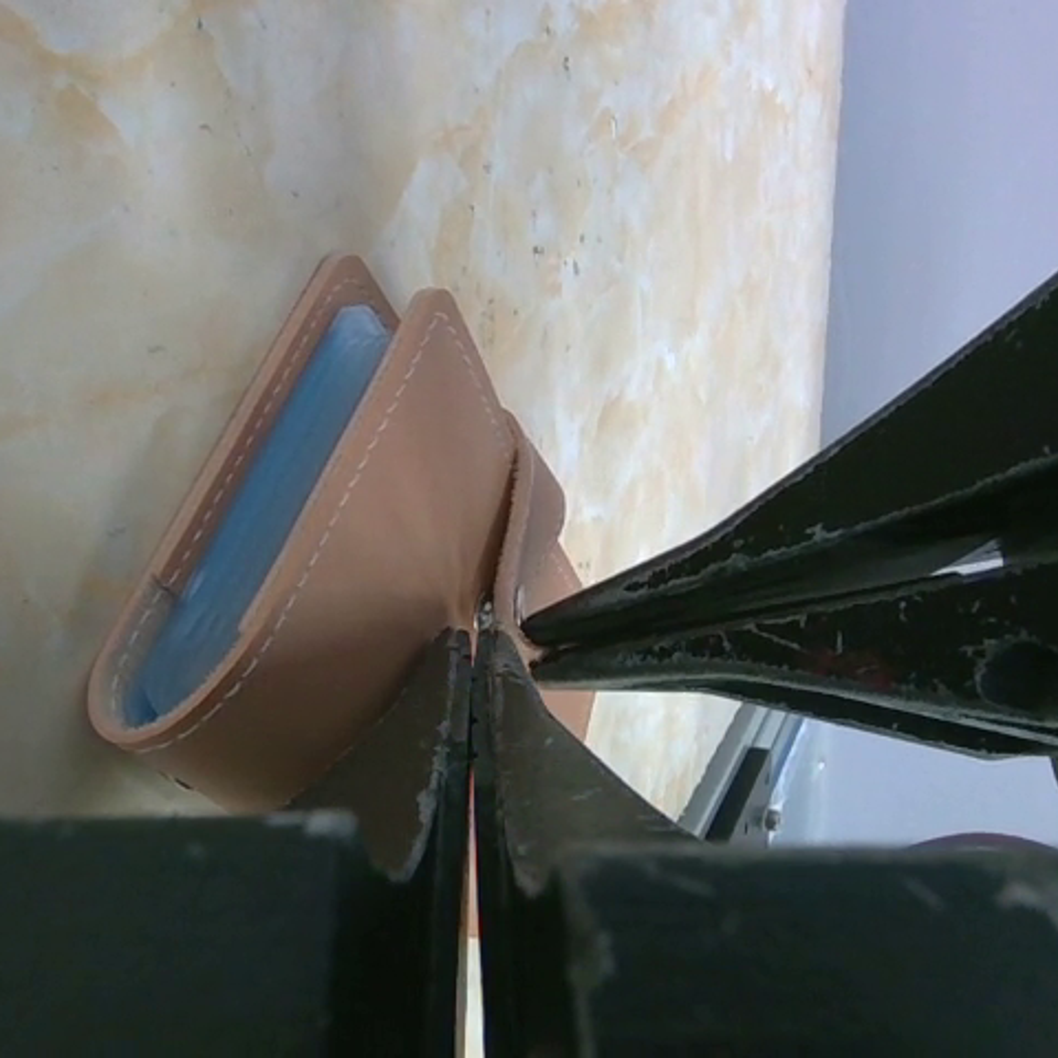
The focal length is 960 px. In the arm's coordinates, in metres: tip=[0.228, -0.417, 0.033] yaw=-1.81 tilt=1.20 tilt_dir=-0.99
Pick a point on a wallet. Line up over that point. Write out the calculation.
Wallet: pixel (362, 534)
Going straight down, the gripper lands at: (471, 652)
Error right in the image ≈ -0.028 m
Error up in the image ≈ 0.022 m
Image right, in the arm's axes = (cos(yaw), sin(yaw)) = (cos(-1.81), sin(-1.81)) = (-0.237, -0.972)
Image up, in the arm's axes = (-sin(yaw), cos(yaw)) = (0.972, -0.237)
Move = error right · image right + error up · image up = -0.028 · (-0.237, -0.972) + 0.022 · (0.972, -0.237) = (0.028, 0.022) m
Goal = tip + move = (0.228, -0.417) + (0.028, 0.022) = (0.256, -0.395) m
Distance to move = √(0.028² + 0.022²) = 0.036 m
Lined up already (within 0.02 m)? 0.036 ≥ 0.02, so no
